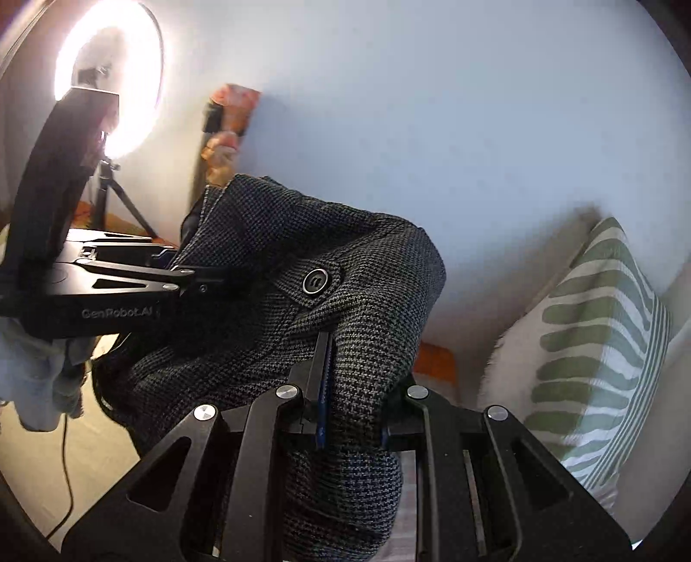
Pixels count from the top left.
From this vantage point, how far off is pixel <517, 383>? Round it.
31 centimetres
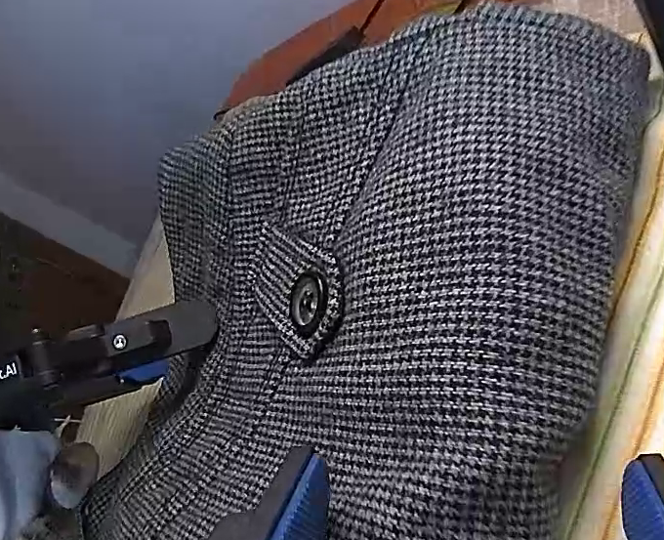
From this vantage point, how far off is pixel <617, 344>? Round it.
15 centimetres
